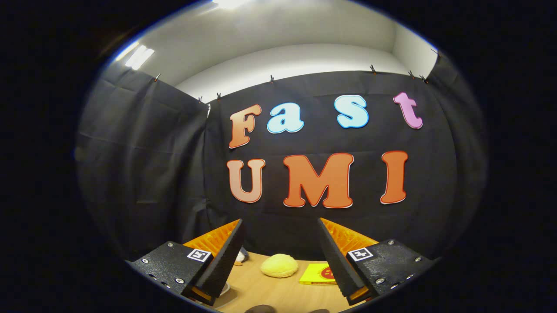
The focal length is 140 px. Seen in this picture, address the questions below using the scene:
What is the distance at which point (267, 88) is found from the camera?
1.012m

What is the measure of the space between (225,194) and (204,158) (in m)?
0.449

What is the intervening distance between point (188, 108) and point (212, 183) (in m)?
0.874

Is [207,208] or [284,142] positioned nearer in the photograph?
[284,142]

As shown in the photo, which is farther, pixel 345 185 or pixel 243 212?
pixel 243 212

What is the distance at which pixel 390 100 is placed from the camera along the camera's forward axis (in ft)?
2.053

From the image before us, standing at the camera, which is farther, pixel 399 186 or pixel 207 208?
pixel 207 208

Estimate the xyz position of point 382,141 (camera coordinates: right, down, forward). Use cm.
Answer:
(55.0, -13.2, 64.0)

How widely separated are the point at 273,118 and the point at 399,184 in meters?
0.907

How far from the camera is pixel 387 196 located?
23.28 inches

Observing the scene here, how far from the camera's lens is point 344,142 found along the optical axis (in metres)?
0.725

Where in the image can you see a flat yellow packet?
(318, 274)

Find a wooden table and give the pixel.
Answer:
(256, 289)

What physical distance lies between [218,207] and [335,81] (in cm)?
142.5

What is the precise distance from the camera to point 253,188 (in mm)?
913

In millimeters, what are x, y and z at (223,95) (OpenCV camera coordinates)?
(-635, -829, 1290)

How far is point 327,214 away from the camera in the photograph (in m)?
0.704

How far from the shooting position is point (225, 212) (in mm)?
1022

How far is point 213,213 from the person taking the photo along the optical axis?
1022 millimetres
